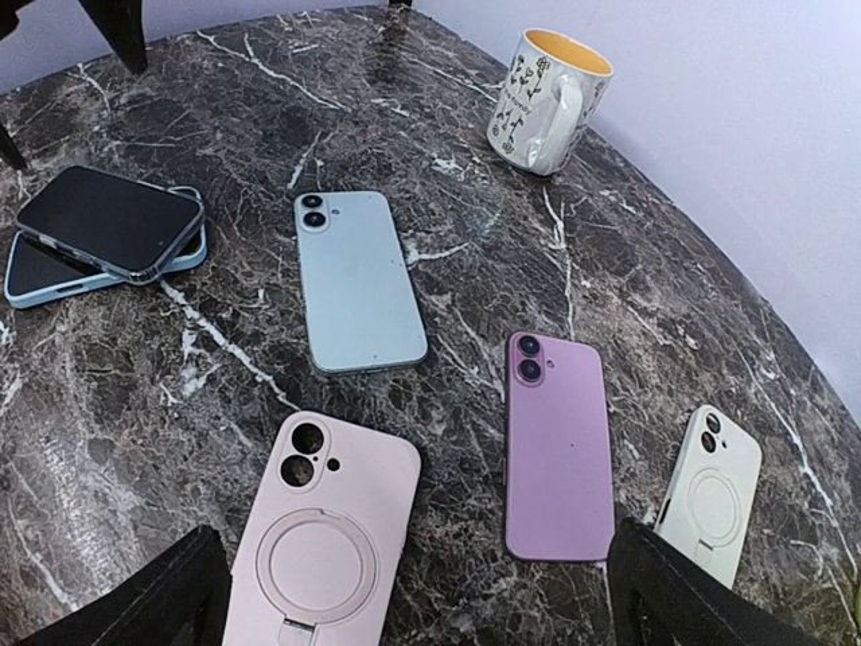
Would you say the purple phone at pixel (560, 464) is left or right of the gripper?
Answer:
right
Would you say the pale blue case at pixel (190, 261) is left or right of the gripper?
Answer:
left
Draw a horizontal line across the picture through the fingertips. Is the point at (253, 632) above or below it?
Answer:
below
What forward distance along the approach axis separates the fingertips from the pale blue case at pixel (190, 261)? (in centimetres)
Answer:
19.9
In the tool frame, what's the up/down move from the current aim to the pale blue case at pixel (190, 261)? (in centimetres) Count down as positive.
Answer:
-0.7
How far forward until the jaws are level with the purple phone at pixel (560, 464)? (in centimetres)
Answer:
13.0
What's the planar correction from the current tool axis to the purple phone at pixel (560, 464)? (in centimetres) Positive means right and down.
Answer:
[8.2, 9.5]
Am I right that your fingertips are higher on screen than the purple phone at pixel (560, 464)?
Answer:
no
